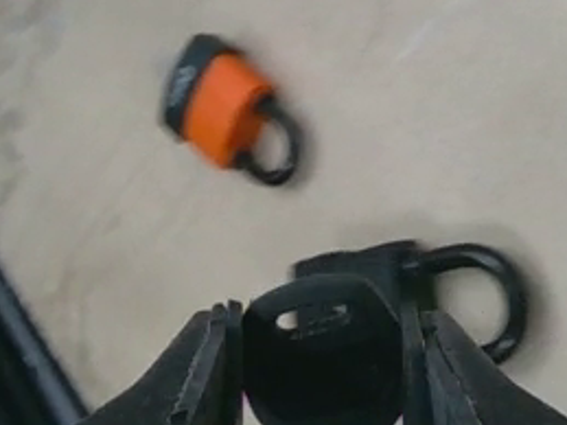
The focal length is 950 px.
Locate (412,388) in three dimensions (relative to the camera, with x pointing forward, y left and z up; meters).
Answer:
(0.095, -0.013, -0.017)

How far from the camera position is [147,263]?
1.527ft

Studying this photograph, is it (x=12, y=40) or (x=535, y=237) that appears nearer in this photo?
(x=535, y=237)

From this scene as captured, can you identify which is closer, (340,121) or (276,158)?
(340,121)

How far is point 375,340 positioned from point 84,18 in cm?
39.3

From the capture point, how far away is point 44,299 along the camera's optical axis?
1.778ft

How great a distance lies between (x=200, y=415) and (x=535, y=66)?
23.8 cm

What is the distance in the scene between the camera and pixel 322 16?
1.213 ft

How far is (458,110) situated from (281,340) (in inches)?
7.80

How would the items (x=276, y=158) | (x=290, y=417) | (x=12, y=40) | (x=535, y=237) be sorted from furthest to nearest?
1. (x=12, y=40)
2. (x=276, y=158)
3. (x=535, y=237)
4. (x=290, y=417)

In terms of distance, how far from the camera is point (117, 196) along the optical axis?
0.483 metres

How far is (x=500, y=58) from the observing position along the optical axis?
310 millimetres

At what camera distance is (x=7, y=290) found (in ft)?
1.876

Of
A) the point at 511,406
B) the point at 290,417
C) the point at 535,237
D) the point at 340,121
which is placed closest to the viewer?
the point at 511,406

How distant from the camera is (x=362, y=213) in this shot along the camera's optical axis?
360 mm

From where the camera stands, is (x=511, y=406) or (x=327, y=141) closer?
(x=511, y=406)

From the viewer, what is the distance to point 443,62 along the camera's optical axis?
1.075ft

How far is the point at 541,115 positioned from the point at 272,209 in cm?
13.5

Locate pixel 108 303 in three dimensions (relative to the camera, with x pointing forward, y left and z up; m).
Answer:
(0.494, 0.088, -0.045)

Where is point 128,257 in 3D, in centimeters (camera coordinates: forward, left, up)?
(47.8, 7.6, -2.1)

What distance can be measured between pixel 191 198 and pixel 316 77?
0.095 metres

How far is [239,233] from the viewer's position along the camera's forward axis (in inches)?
16.29

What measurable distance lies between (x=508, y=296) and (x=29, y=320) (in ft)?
1.099
